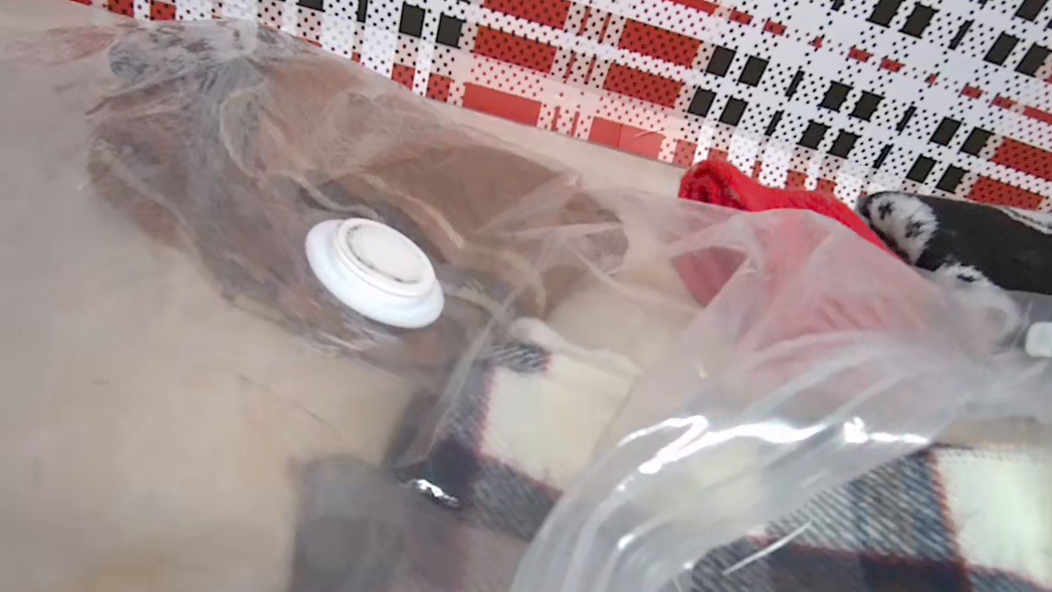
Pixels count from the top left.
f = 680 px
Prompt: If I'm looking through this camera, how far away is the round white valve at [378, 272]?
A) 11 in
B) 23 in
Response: A

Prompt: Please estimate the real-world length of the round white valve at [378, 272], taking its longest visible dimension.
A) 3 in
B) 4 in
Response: A

